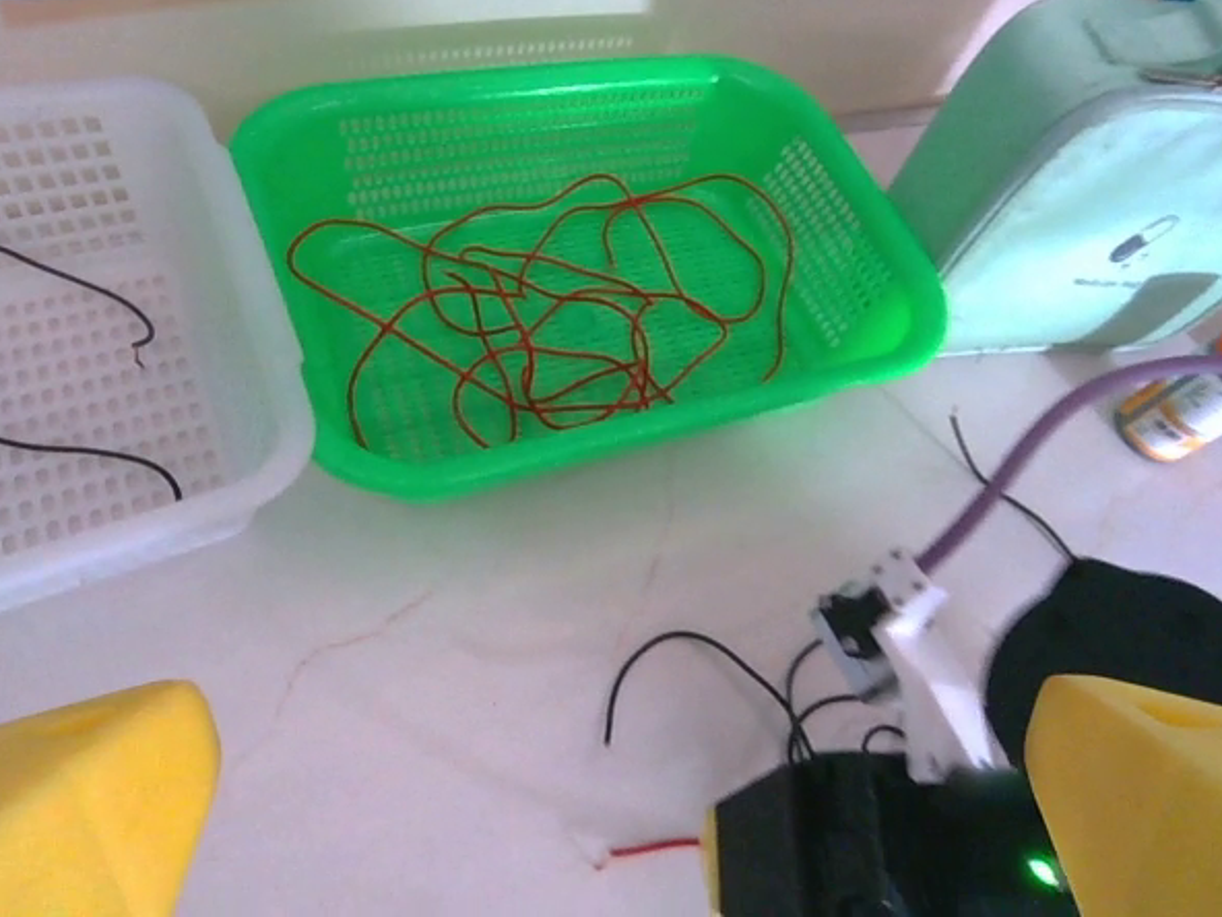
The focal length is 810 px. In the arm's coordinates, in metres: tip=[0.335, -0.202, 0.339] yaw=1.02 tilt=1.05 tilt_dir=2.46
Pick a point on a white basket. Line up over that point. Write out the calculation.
White basket: at (256, 412)
Going straight down, the gripper lands at: (463, 898)
Offset right in the picture ~ -0.118 m
Offset up in the picture ~ 0.189 m
Picture right, in the arm's axes = (cos(yaw), sin(yaw)) = (cos(1.02), sin(1.02)) = (0.523, 0.852)
Picture up, in the arm's axes = (-sin(yaw), cos(yaw)) = (-0.852, 0.523)
Move = offset right * picture right + offset up * picture up = -0.118 * (0.523, 0.852) + 0.189 * (-0.852, 0.523) = (-0.223, -0.002) m
Target = tip + move = (0.335, -0.202) + (-0.223, -0.002) = (0.112, -0.204) m
Distance to move = sqrt((-0.223)**2 + (-0.002)**2) = 0.223 m
Already lined up (within 0.02 m)? 0.223 >= 0.02, so no
